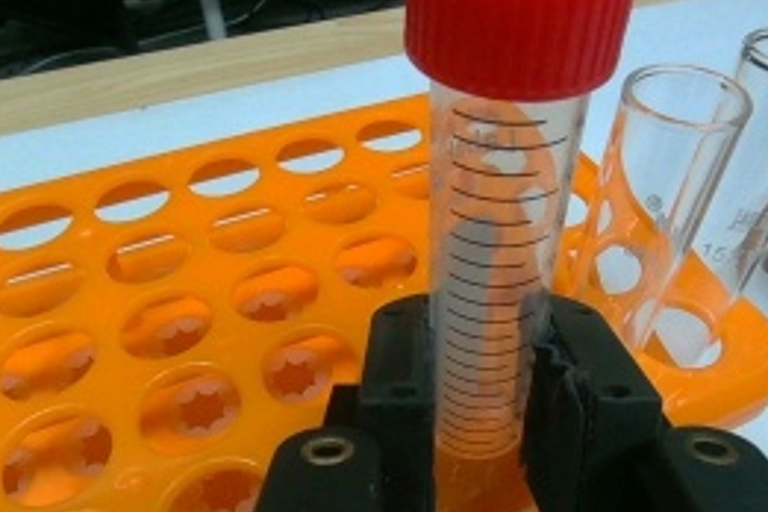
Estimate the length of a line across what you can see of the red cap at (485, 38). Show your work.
Actual size ≈ 1.7 cm
Edges: (407, 38), (622, 38)
Apparent size = 622 - 407 = 215 px
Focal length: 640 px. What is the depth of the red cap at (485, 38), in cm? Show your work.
Distance from the camera = focal length · actual size / apparent size = 640 · 1.7 / 215 = 5.1 cm
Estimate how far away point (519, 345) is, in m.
0.079
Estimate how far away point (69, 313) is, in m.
0.129
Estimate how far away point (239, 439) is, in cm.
11.0
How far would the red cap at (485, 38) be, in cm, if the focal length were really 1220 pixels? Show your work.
Distance from the camera = focal length · actual size / apparent size = 1220 · 1.7 / 215 = 9.6 cm
